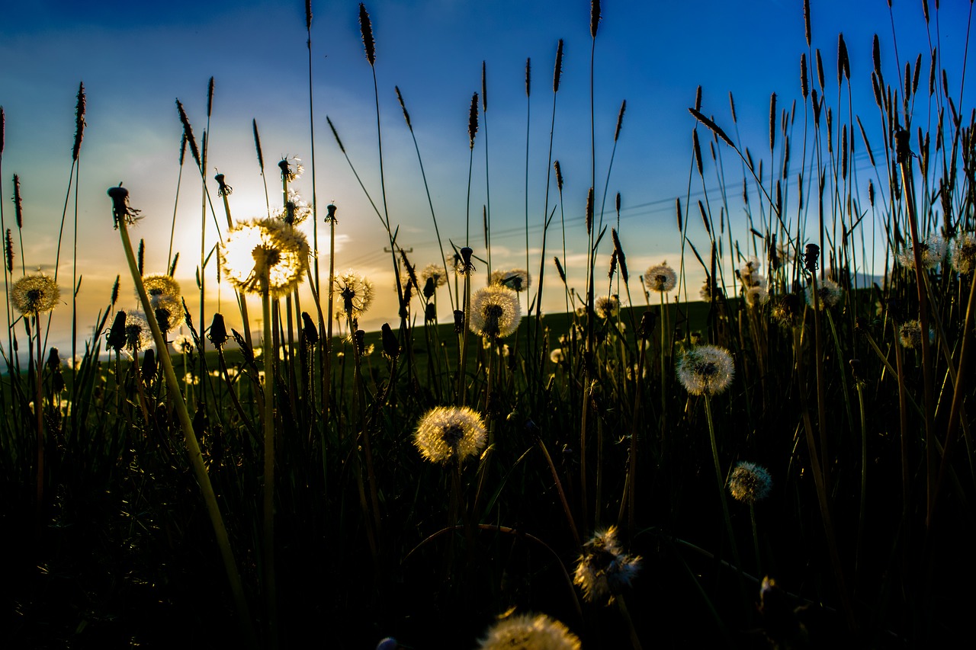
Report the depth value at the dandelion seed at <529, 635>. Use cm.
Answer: Approximately 29.6 cm.
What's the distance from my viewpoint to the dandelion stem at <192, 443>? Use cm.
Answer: Estimated at 36.4 cm.
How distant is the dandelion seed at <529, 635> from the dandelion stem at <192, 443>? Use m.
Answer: The distance is about 0.205 m.
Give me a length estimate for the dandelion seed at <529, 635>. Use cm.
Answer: Roughly 4.0 cm.
